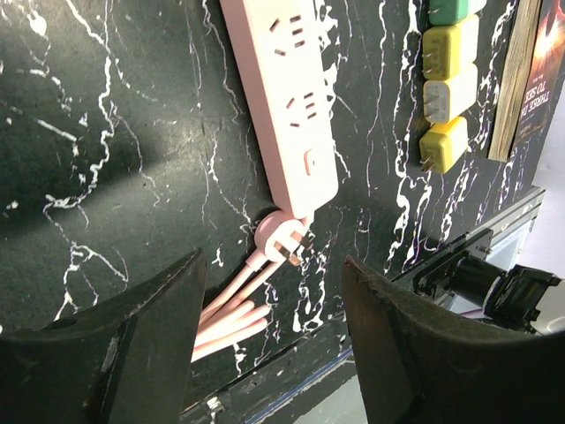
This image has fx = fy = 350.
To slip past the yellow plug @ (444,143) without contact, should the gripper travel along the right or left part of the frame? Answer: left
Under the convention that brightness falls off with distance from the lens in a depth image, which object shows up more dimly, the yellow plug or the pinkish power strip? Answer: the yellow plug
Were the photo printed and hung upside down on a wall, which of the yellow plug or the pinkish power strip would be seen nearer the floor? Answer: the pinkish power strip
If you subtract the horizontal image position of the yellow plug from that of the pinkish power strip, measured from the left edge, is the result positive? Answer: no
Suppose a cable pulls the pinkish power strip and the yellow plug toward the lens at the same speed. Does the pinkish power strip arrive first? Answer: yes
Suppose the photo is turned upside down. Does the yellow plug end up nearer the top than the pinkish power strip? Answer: yes
